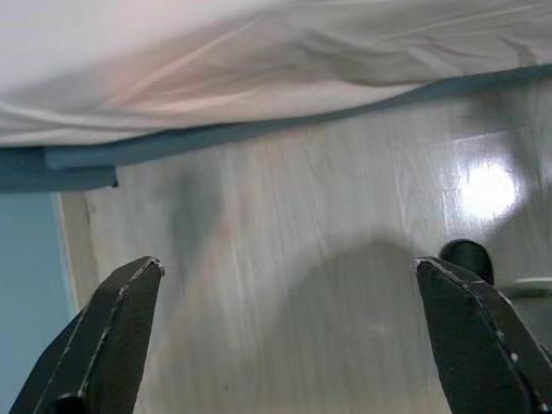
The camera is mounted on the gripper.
Range to pixel (542, 123)?
a. 61.9 cm
b. 42.5 cm
a
Check: pixel (480, 205) nearer than 100 cm to camera?
a. Yes
b. No
a
What's the as-the-crow-flies distance from the pale wooden floor at (321, 267) to pixel (386, 49)?
a. 28.8 cm
b. 42.6 cm
b
